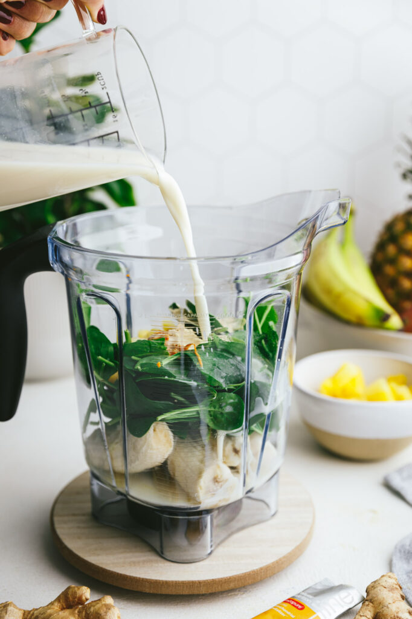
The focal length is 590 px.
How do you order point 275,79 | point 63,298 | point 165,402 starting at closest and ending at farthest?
point 165,402 → point 63,298 → point 275,79

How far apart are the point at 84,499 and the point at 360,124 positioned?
2.80 feet

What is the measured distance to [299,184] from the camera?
114cm

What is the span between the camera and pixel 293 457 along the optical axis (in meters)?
0.75

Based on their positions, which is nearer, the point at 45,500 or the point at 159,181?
the point at 159,181

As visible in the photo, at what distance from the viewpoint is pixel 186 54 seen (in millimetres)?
1032

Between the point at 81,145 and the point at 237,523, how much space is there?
38cm

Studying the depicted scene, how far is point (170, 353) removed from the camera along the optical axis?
1.56ft

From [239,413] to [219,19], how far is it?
2.57 feet

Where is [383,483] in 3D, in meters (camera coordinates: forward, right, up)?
(0.70, 0.21, -0.20)

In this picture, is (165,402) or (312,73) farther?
(312,73)

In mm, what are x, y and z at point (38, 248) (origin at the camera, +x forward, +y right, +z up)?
(523, -148, 54)

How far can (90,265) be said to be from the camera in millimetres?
483

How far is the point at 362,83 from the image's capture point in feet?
3.61

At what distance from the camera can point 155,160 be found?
0.54 meters

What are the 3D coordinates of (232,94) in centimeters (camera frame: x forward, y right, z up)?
(107, 5, 39)

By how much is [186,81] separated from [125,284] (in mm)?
690

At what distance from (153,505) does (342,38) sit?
0.91 meters

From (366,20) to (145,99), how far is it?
0.72 meters

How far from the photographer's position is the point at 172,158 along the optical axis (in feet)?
3.56

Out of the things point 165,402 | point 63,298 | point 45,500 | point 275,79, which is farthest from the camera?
point 275,79

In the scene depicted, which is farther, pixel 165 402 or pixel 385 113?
pixel 385 113

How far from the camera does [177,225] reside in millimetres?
544
